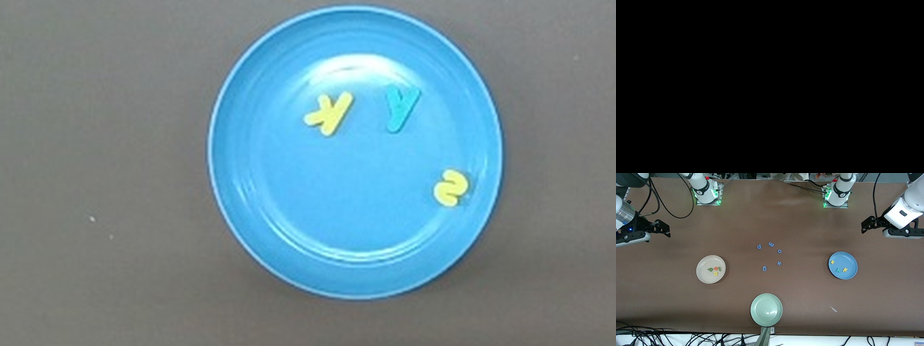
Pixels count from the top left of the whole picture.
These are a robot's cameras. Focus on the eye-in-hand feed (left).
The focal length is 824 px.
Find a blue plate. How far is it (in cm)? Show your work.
Pixel: (316, 222)
Edges: (209, 153), (502, 153)
Span in the image = 502 - 209 = 293 px
Real span ≈ 19.8 cm
Depth = focal length · real span / span in the image = 824 · 19.8 / 293 = 55.7 cm
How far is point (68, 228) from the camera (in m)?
0.584
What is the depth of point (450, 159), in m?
0.568
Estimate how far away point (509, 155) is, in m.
0.575
